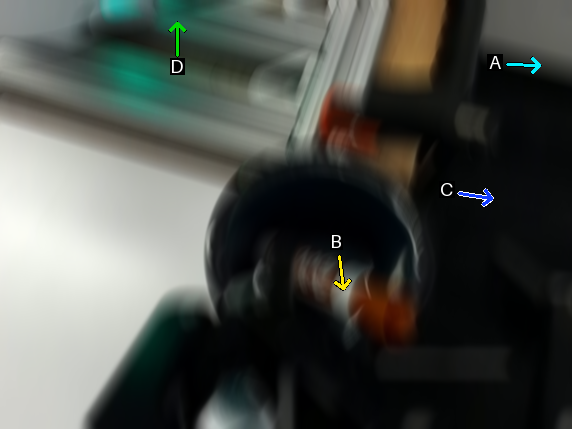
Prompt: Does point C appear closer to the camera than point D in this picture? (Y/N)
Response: N

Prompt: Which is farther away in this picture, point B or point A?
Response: point A

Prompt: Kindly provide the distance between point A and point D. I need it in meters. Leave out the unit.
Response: 1.262

